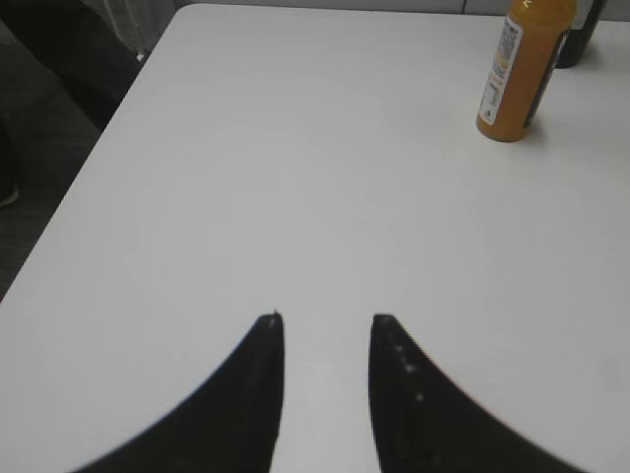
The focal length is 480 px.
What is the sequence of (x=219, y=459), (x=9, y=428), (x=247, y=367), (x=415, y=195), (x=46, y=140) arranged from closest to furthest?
(x=219, y=459) < (x=247, y=367) < (x=9, y=428) < (x=415, y=195) < (x=46, y=140)

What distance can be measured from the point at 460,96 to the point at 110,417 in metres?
0.459

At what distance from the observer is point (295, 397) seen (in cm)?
34.3

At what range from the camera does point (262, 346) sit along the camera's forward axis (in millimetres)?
99

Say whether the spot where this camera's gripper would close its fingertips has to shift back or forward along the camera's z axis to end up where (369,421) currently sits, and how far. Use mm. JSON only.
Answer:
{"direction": "forward", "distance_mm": 210}

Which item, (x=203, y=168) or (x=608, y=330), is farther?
(x=203, y=168)

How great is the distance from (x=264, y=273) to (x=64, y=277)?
0.172 metres

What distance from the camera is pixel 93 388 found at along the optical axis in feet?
1.165

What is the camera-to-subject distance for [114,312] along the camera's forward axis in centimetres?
39.4

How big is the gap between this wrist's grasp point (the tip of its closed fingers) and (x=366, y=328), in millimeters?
260

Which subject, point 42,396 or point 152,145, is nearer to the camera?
point 42,396

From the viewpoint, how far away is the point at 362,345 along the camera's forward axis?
36.5 cm

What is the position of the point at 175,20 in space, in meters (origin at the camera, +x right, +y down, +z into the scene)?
(-0.201, -0.286, 0.688)

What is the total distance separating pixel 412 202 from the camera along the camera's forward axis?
0.450 m

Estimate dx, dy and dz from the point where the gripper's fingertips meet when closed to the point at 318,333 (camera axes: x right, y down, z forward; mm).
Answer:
(-2, 53, 252)

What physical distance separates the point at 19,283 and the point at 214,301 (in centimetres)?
17.1

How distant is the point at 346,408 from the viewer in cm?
33.6

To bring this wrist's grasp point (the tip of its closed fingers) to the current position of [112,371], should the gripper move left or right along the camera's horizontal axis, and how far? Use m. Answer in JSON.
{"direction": "left", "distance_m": 0.155}

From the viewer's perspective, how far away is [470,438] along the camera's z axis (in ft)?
0.227

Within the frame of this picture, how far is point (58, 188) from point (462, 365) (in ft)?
4.392

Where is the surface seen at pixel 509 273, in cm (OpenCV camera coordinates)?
(15.6, 4.1, 39.6)

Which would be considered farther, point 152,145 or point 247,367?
point 152,145

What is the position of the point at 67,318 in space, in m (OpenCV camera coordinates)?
(-0.202, 0.077, 0.393)

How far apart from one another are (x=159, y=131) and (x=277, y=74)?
158 millimetres

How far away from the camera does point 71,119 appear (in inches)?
61.59

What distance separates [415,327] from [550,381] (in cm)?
9.7

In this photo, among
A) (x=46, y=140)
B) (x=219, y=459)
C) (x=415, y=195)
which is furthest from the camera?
(x=46, y=140)
